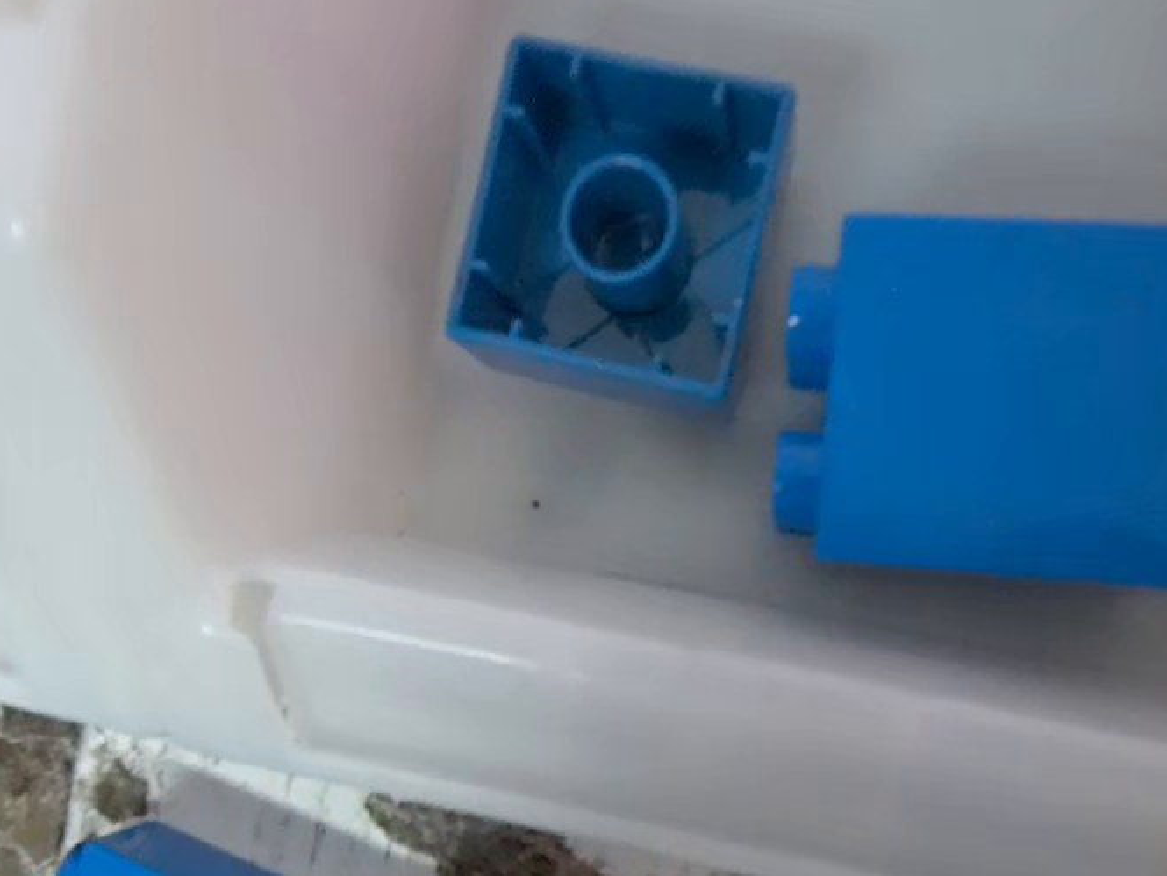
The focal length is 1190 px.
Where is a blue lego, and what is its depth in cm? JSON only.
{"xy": [1032, 367], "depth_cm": 11.1}
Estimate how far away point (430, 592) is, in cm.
11.2
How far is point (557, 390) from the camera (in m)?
0.152
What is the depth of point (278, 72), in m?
0.106
